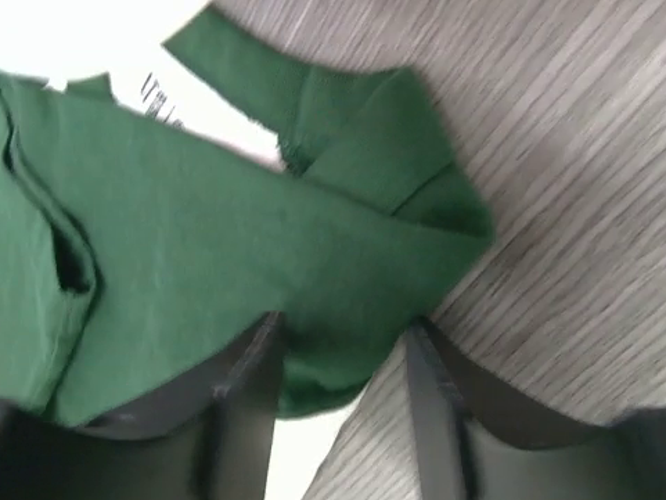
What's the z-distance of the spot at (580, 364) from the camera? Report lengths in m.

0.127 m

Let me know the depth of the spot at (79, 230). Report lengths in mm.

226 mm

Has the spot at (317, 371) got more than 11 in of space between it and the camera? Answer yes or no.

no

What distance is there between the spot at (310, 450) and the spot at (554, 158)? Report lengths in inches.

4.7 in

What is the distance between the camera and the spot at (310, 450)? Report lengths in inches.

7.1 in

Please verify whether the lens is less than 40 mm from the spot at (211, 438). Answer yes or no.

no

